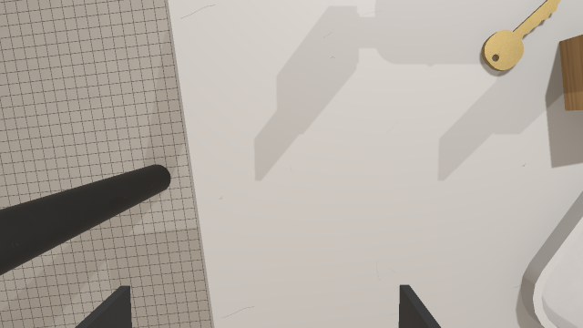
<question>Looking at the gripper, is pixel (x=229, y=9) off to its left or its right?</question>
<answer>left</answer>
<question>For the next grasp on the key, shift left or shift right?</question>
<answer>right</answer>
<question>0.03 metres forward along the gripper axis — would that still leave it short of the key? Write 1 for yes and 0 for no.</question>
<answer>1</answer>
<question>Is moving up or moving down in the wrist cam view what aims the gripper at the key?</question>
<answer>up</answer>
